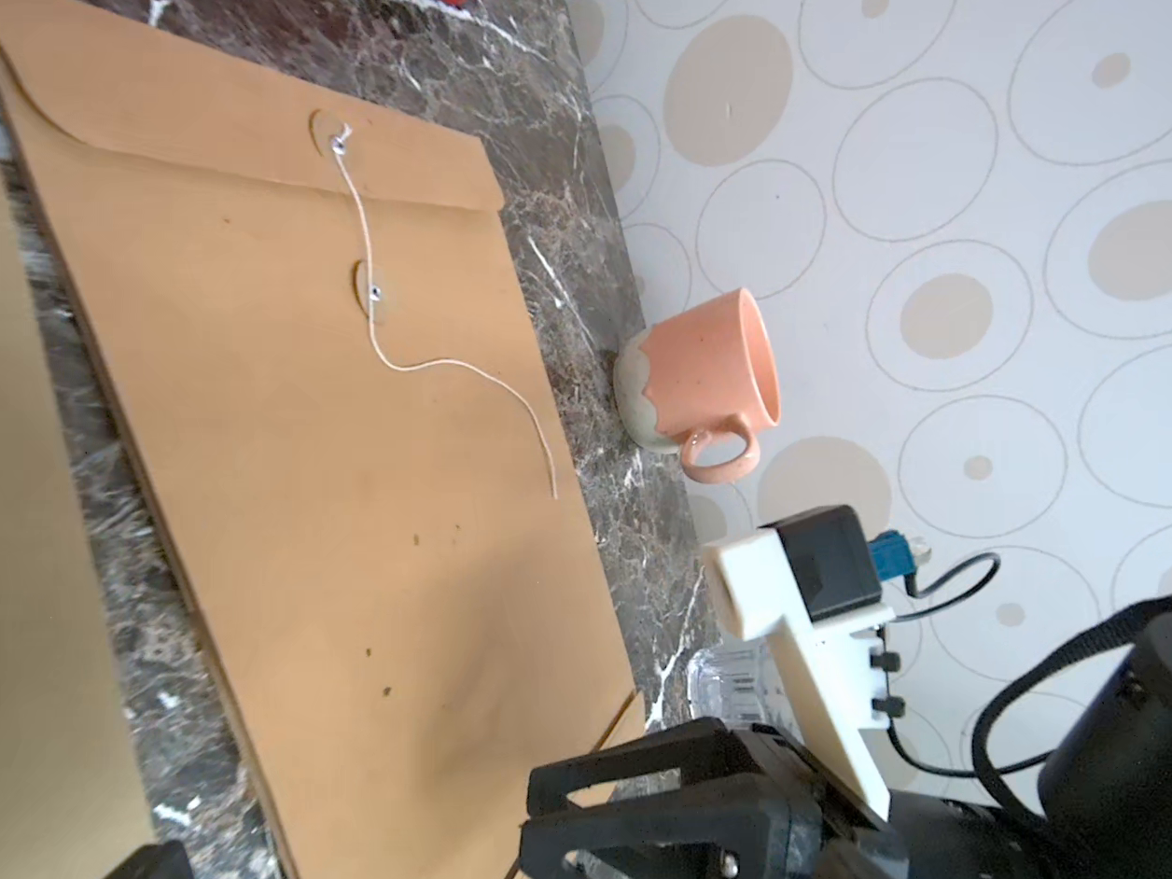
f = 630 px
**Question:** Verify: width of the pink mug > 8 inches? Answer yes or no.
**Answer:** No

**Question:** Give the depth of the pink mug relative to the camera. Use inches.
**Answer:** 16.2

